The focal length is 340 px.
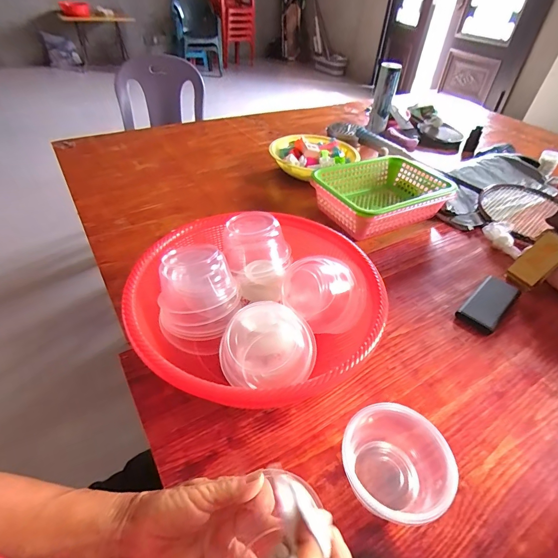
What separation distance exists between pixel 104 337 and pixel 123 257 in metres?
0.58

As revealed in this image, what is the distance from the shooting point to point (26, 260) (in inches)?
57.54

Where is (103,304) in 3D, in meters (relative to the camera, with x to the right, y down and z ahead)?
(-0.634, 0.090, 1.248)

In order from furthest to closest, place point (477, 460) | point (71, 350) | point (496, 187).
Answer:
point (71, 350), point (496, 187), point (477, 460)

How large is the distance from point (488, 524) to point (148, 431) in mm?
408

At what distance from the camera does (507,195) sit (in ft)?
2.97

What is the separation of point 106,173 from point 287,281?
2.370 ft

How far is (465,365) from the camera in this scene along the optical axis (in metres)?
0.54

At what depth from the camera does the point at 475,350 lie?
55.8cm

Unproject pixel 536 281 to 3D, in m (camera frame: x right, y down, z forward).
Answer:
(0.490, 0.005, 0.654)

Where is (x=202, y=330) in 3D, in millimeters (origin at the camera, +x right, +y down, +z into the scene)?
(-105, 70, 473)

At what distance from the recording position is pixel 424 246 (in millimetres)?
775

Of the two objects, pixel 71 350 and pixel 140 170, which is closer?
pixel 140 170

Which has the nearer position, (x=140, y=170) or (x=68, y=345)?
(x=140, y=170)

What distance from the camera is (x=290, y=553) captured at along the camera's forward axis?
23.6cm

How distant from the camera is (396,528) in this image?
37.3cm

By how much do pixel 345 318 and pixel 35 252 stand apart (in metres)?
1.52

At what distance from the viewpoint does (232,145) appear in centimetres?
115.7

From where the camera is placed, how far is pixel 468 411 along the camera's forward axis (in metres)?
0.48

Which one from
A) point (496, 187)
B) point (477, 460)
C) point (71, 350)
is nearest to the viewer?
point (477, 460)

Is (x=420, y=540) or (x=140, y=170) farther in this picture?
(x=140, y=170)

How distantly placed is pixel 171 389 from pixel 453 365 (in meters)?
0.42

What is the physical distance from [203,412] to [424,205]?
62.8cm
